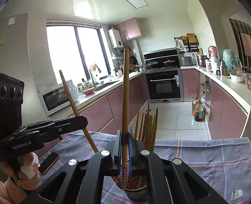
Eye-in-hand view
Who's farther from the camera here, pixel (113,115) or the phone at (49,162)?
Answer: Pixel (113,115).
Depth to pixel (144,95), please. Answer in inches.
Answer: 99 inches.
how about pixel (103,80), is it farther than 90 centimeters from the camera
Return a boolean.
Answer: True
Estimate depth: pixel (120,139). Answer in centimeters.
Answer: 10 centimeters.
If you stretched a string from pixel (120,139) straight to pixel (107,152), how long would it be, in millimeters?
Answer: 23 millimeters.
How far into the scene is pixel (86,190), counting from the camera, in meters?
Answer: 0.04 meters.
